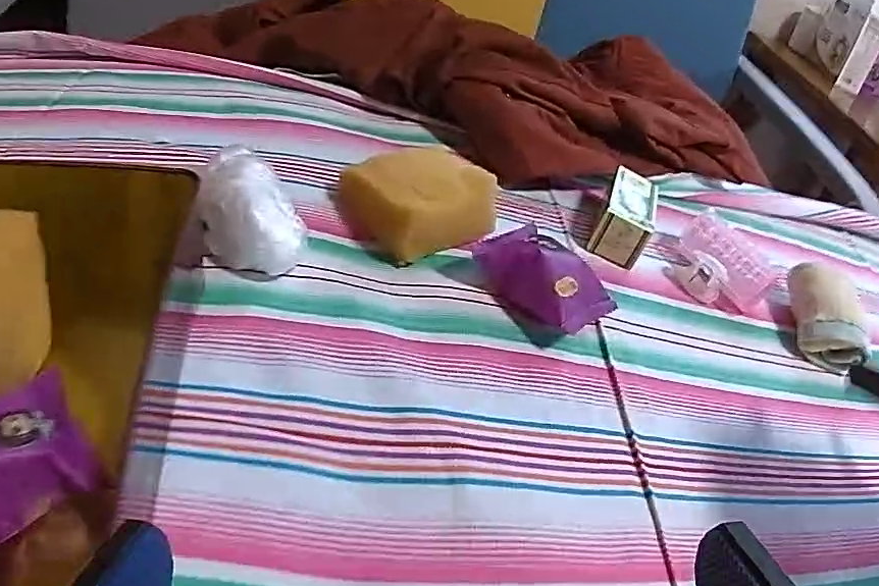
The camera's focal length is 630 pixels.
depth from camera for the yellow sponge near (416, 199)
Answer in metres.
Maybe 0.300 m.
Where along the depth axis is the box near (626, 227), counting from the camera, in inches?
Looks like 13.7 in.
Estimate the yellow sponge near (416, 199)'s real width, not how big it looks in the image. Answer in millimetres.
About 78 mm.
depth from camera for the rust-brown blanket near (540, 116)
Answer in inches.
15.7 in or so.
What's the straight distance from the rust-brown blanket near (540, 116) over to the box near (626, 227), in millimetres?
Roughly 106 mm in a straight line.
